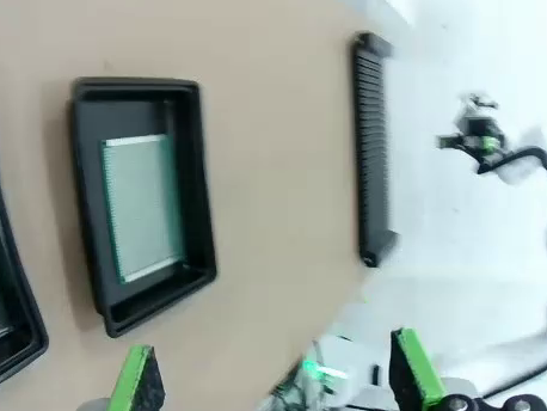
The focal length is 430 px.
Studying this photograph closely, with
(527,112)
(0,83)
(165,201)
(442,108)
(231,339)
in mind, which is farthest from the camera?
(442,108)

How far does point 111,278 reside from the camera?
331mm

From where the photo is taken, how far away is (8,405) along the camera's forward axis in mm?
238

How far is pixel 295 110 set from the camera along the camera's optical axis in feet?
2.01

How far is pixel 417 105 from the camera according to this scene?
6.311ft

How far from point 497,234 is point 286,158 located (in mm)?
1613

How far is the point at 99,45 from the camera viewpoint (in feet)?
1.02

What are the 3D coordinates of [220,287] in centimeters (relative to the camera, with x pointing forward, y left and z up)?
(46.5, 5.9, -8.9)

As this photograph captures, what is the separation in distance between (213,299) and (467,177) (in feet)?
5.62

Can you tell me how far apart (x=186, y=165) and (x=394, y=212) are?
1.79 meters

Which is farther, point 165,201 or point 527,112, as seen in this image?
point 527,112

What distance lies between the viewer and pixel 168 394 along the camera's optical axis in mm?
389

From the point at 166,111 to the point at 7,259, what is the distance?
207 mm

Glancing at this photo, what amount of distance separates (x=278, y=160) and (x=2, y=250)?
0.40 metres

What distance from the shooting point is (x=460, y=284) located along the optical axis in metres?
1.94

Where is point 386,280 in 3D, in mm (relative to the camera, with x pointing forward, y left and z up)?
(2127, -574, -380)

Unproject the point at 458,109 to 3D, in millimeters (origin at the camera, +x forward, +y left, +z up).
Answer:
(1832, -846, 446)

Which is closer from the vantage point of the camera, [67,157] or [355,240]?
[67,157]

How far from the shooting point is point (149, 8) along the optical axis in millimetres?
353

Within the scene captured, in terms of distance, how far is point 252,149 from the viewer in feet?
1.69

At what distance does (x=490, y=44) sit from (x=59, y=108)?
6.336 ft

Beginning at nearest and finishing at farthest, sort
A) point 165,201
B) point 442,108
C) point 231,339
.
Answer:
point 165,201 → point 231,339 → point 442,108

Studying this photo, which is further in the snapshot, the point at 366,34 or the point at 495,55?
the point at 495,55
